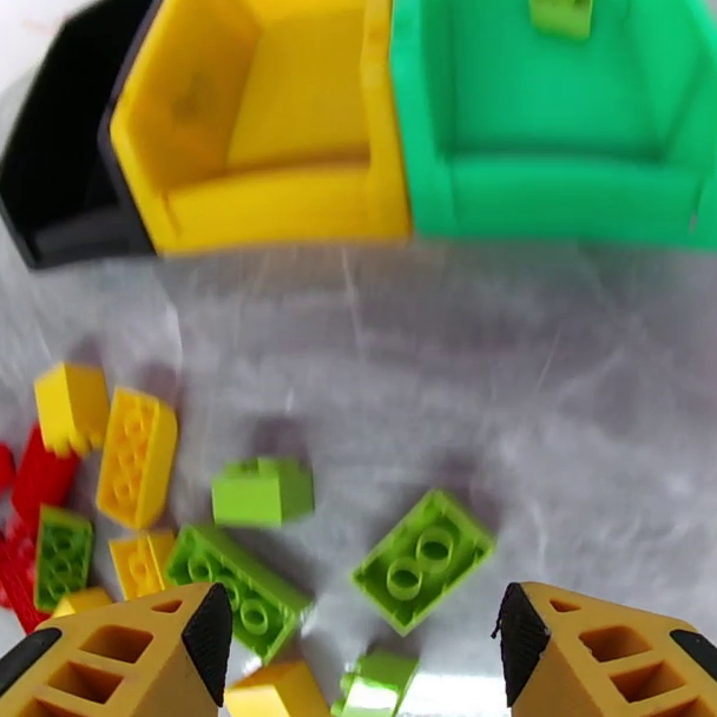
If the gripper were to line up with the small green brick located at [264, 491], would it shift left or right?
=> The answer is left.
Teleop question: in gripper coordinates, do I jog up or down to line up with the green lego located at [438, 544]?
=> It's down in the gripper's frame.
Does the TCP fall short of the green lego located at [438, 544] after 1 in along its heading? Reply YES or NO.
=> YES
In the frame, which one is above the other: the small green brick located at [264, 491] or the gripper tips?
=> In the frame, the small green brick located at [264, 491] is above the gripper tips.
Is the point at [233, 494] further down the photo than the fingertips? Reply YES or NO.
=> NO.
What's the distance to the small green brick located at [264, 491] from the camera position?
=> 7 in, roughly.
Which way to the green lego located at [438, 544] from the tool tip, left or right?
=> Easy: right.
